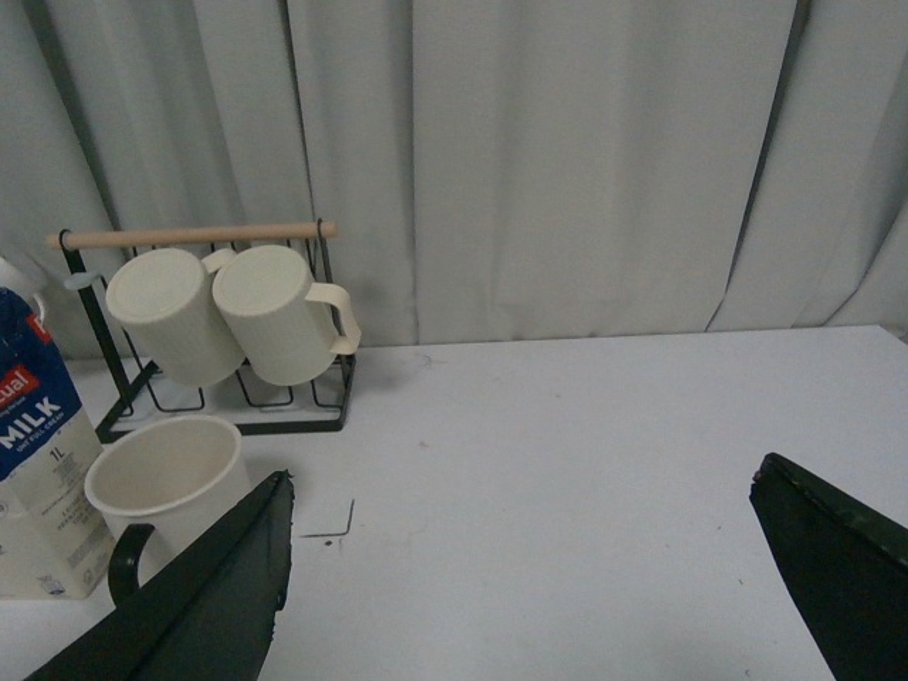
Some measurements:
* **finger-to-white mug at (175, 474) gap (centimetres):** 39.0
* **the cup at (273, 305) forward offset from the jaw tips along the gripper's pointing direction (centimetres):** 30.7
* **lateral correction for the cup at (273, 305) (centimetres):** 14.6 left
